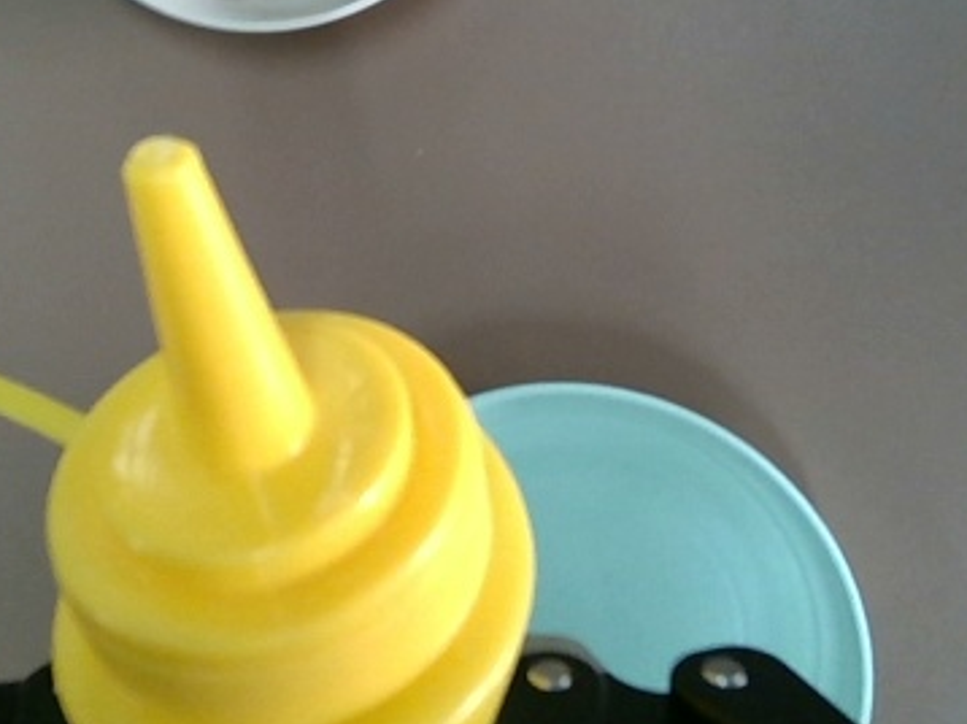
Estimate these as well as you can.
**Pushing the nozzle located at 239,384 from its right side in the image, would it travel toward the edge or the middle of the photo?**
The edge.

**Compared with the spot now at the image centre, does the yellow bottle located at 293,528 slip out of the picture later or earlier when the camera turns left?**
Later.

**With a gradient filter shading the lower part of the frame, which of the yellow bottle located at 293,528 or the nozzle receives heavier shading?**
The yellow bottle.

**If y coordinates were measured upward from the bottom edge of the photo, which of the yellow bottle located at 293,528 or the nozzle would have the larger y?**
The nozzle.

